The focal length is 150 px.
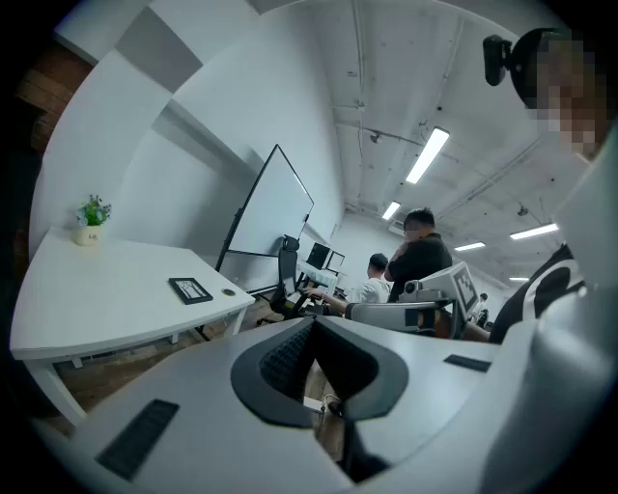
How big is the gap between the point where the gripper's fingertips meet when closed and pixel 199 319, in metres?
0.450

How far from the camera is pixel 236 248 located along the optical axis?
3.407 ft

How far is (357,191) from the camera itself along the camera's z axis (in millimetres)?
3905

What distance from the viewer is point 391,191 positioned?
3427 millimetres

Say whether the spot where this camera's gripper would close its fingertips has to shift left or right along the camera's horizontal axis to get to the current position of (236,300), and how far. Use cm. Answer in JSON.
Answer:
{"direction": "left", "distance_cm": 32.2}

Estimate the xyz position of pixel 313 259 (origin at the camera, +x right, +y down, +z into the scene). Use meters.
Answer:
(0.046, 0.272, 2.876)

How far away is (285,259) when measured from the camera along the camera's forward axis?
4.947ft

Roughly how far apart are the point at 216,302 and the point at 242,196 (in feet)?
3.497

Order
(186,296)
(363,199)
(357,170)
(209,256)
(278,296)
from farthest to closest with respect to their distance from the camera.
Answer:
(363,199) → (357,170) → (278,296) → (209,256) → (186,296)

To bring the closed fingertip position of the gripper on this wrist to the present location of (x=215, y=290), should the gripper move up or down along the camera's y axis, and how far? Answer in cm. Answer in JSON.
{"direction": "down", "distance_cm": 13.8}

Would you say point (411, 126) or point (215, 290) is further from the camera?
point (411, 126)

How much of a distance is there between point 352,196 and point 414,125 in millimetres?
2869

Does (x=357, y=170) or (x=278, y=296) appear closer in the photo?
(x=278, y=296)

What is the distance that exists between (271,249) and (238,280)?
0.547 meters

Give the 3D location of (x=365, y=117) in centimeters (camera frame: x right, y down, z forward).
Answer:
(79.9, -188.9, 165.9)

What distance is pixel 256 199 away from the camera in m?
1.039

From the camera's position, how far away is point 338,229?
5.287 metres

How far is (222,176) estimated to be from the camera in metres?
0.972

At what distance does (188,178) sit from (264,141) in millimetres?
646

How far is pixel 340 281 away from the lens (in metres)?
4.952

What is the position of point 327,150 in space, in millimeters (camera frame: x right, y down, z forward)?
(277, -1583, 2155)

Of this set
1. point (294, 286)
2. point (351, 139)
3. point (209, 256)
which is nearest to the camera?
point (209, 256)

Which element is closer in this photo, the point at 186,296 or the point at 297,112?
the point at 186,296

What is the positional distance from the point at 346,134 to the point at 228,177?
2.204m

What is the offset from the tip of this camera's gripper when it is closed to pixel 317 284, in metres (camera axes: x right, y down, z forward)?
(0.068, 0.428, 1.658)

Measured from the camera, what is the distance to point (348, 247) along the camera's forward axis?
5101 mm

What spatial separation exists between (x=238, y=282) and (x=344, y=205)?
428.8 centimetres
